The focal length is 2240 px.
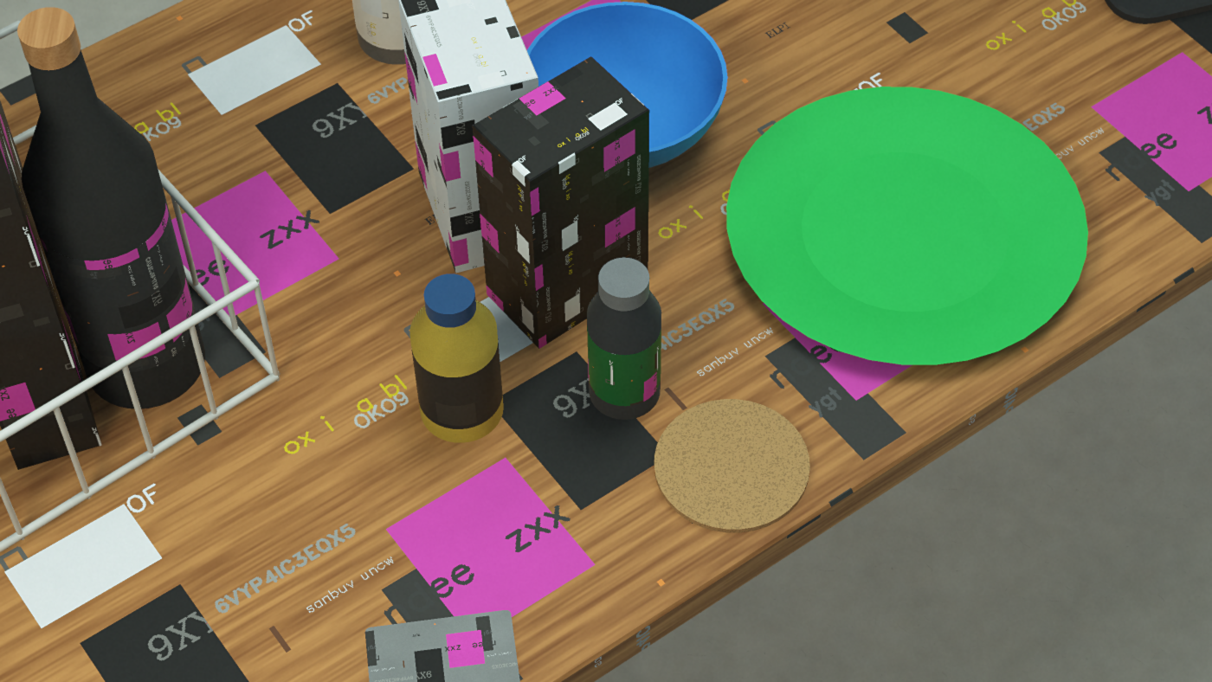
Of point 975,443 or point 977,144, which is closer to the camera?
point 977,144

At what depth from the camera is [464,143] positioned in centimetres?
137.0

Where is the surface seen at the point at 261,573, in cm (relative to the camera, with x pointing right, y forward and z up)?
(-20.5, 133.5, -13.9)

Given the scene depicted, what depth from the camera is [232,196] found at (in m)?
1.509

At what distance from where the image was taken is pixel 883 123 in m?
1.528

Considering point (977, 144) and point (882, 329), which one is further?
point (977, 144)

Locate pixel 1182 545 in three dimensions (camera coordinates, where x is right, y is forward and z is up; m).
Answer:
(0.598, 2.323, -0.212)

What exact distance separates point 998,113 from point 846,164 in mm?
111

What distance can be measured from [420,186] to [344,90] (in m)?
0.105

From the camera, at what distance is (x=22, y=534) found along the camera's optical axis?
1346 mm

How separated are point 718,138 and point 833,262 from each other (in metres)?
0.133

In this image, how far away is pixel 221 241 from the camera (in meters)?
1.355

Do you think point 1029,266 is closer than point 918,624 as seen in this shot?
Yes

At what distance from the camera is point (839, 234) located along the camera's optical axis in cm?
147.9

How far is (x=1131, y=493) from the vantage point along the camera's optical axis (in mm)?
2362

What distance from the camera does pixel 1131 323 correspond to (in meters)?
1.458

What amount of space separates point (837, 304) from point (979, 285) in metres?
0.095

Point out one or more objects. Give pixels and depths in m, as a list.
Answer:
- bottle (456,362): 1.322 m
- box (561,196): 1.329 m
